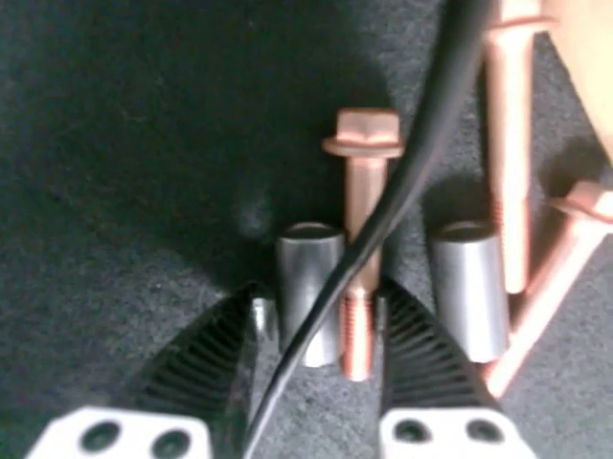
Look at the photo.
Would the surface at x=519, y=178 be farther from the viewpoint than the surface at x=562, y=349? nope
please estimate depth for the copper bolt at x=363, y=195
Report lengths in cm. 11.4 centimetres
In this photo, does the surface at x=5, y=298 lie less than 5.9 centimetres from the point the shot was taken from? nope
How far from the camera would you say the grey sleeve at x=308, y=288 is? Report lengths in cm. 10.9 centimetres
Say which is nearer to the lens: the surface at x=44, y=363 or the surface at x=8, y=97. the surface at x=8, y=97
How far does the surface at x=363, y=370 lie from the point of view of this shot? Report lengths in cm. 12.9 centimetres
